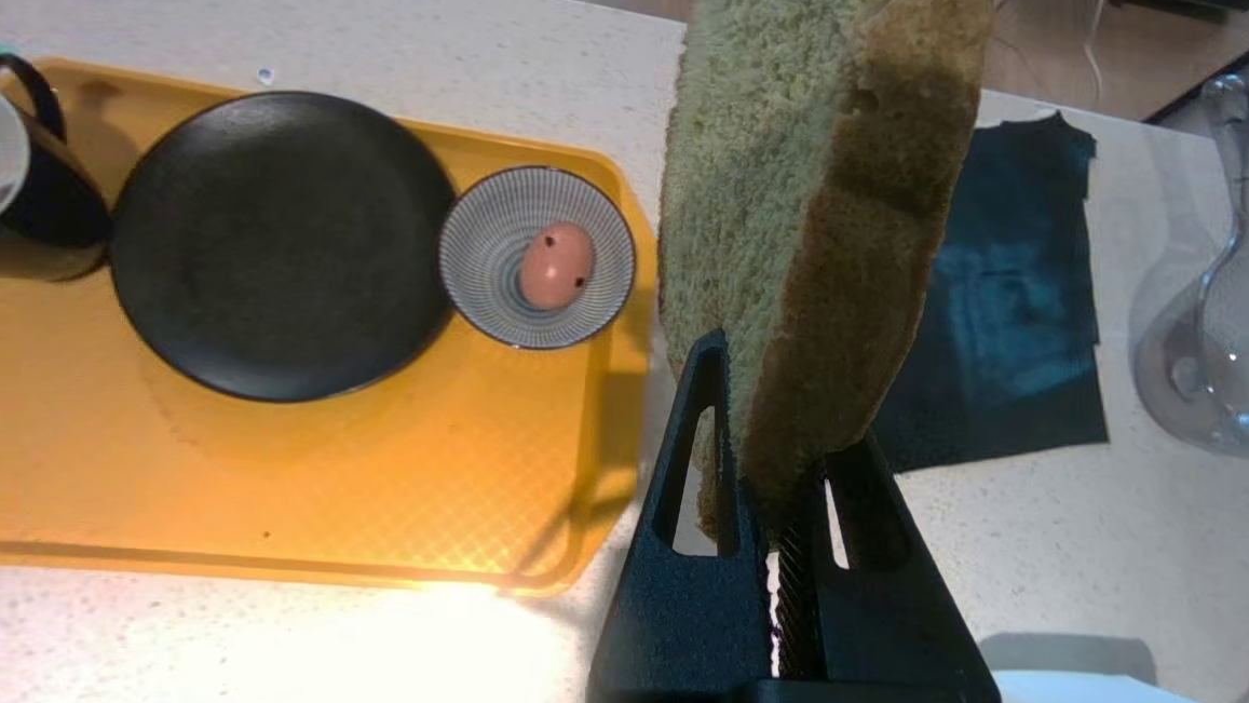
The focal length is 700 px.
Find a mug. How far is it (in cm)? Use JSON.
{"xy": [53, 210], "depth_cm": 36.1}
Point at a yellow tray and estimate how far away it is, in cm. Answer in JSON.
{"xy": [451, 474], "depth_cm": 42.6}
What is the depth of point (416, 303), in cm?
41.9
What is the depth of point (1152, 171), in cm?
55.7
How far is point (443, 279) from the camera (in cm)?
38.9
